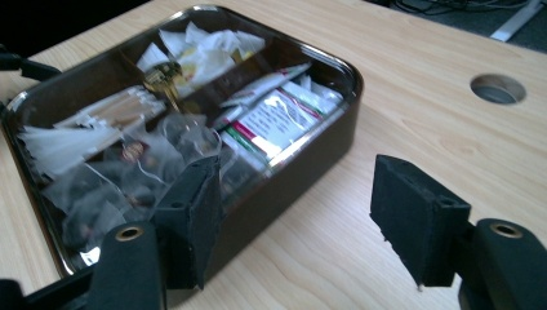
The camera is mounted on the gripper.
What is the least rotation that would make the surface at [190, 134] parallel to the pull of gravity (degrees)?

82

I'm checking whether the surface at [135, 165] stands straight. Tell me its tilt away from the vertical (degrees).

70

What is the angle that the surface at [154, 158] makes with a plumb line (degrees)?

84

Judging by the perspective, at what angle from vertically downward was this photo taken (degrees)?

38

